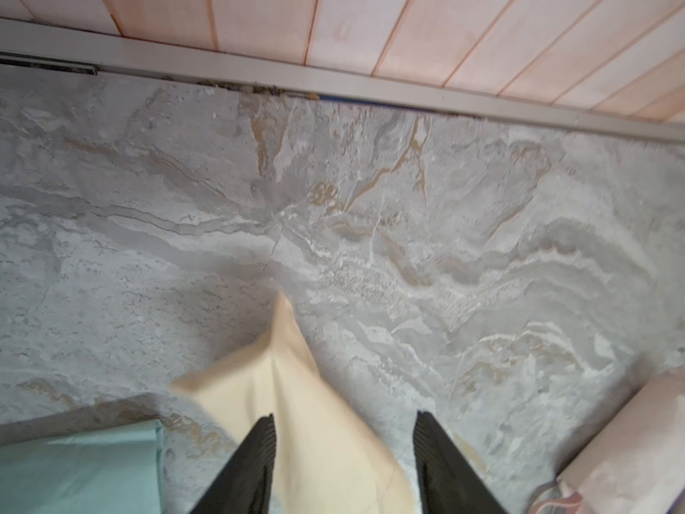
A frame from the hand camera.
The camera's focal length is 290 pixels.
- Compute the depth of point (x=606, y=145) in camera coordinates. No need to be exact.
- around 33 centimeters
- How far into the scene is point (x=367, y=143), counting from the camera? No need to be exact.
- around 24 centimeters
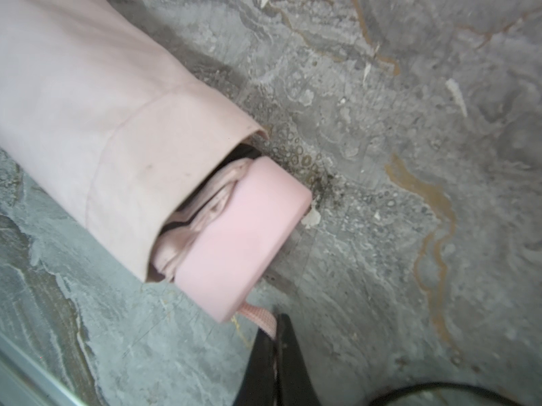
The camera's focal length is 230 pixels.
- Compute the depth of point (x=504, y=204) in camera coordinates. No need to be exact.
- around 8 centimeters
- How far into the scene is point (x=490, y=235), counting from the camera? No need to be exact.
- around 8 centimeters
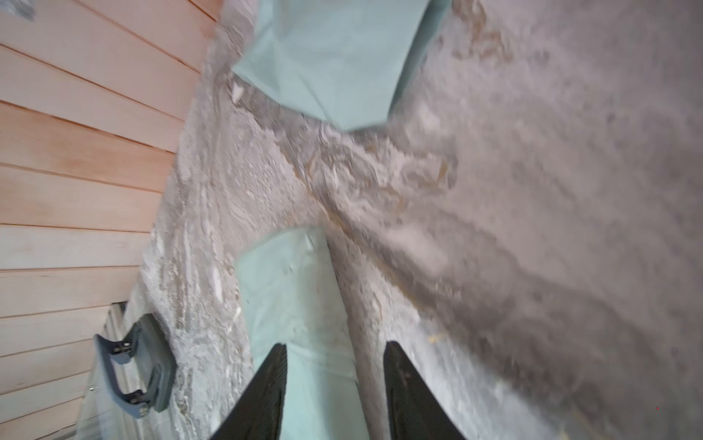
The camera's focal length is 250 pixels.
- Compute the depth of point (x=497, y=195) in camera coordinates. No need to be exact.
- around 11 centimeters
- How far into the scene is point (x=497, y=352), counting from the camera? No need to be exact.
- around 10 centimeters
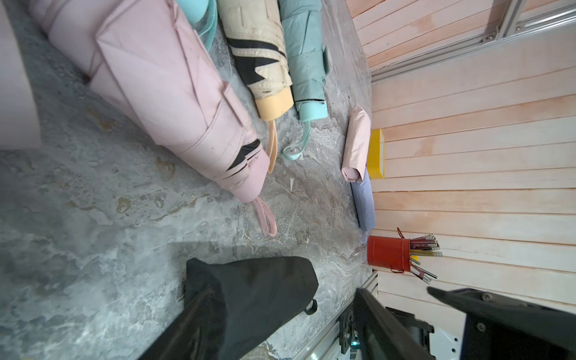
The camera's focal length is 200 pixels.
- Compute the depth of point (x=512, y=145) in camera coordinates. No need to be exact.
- around 60 centimeters
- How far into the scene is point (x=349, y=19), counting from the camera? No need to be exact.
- around 53 centimeters
